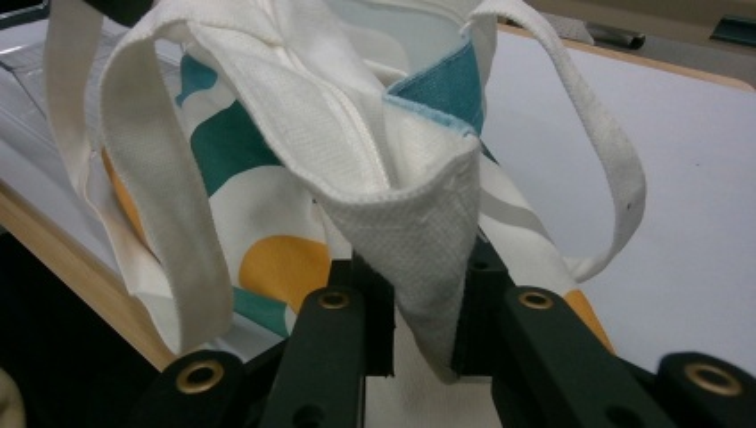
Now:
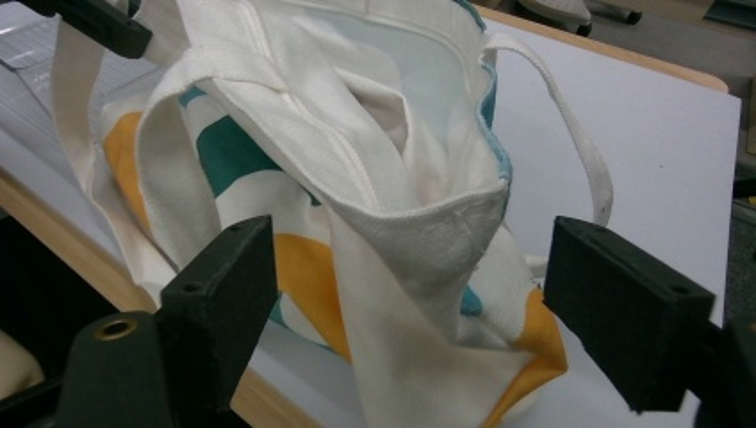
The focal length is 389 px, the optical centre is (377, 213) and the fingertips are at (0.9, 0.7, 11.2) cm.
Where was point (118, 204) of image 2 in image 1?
[114, 208]
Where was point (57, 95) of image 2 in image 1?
[50, 79]
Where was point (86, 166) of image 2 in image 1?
[79, 161]
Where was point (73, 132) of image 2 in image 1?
[68, 124]
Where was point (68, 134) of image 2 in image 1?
[62, 126]
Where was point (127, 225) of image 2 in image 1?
[122, 229]
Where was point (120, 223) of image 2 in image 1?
[114, 227]
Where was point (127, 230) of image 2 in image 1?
[122, 235]
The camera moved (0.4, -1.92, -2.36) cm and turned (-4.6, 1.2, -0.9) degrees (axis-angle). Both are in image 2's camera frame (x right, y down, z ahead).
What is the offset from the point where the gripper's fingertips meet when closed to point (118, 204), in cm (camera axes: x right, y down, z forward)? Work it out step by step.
Match in image 1: (114, 208)
Lens distortion: small
Corrected for the turn = (114, 208) rotated by (4.6, -1.2, 0.9) degrees = (101, 172)
Parallax in y = 172 - 204 = -32 px
Pixels from centre = 172 - 213 = -41 px
Depth = (focal length × move down - pixels from centre × move ahead) / parallax = (389 × (-1.92) - (-41) × (-2.36)) / (-32) = (-746.88 - 96.76) / (-32) = -843.64 / (-32) = 26.4 cm
Right of the camera = (x - centre x) × depth / focal length = (118 - 377) × 26.4 / 389 = -17.6 cm
Down from the camera = (y - centre y) × depth / focal length = (204 - 213) × 26.4 / 389 = -0.6 cm
From the fingertips = (right, down, depth) - fingertips = (-17.6, -0.6, 26.4) - (0.9, 0.7, 11.2) = (-18.5, -1.3, 15.2) cm
Between the fingers? no
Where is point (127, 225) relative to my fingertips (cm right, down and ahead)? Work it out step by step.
Match in image 1: (122, 229)
Lens distortion: small
Corrected for the turn = (122, 229) rotated by (4.6, -1.2, 0.9) degrees = (110, 194)
Parallax in y = 194 - 225 = -31 px
Pixels from centre = 194 - 213 = -19 px
Depth = (focal length × move down - pixels from centre × move ahead) / parallax = (389 × (-1.92) - (-19) × (-2.36)) / (-31) = (-746.88 - 44.84) / (-31) = -791.72 / (-31) = 25.5 cm
Right of the camera = (x - centre x) × depth / focal length = (127 - 377) × 25.5 / 389 = -16.4 cm
Down from the camera = (y - centre y) × depth / focal length = (225 - 213) × 25.5 / 389 = 0.8 cm
From the fingertips = (right, down, depth) - fingertips = (-16.4, 0.8, 25.5) - (0.9, 0.7, 11.2) = (-17.3, 0.1, 14.3) cm
Between the fingers? no
